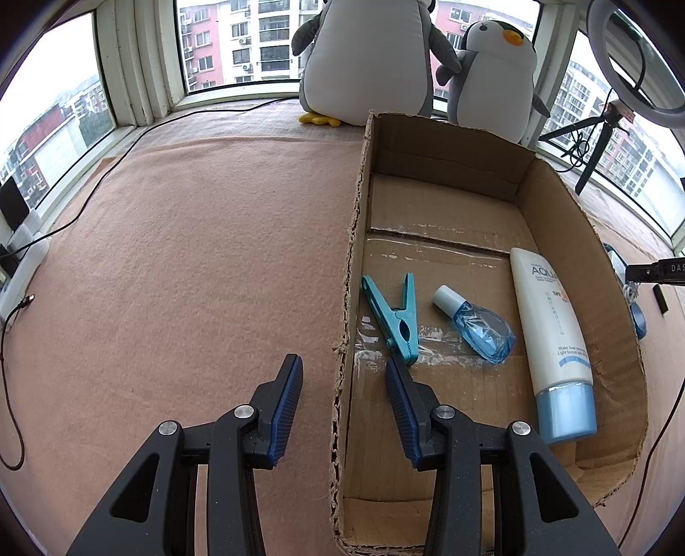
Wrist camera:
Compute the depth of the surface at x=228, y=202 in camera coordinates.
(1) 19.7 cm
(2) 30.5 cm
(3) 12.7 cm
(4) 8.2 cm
1

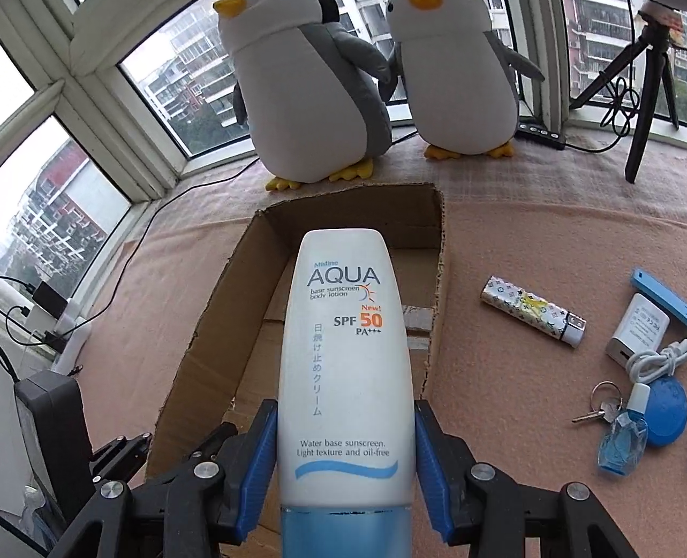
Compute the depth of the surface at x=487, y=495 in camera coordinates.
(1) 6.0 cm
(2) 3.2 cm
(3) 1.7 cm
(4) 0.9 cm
1

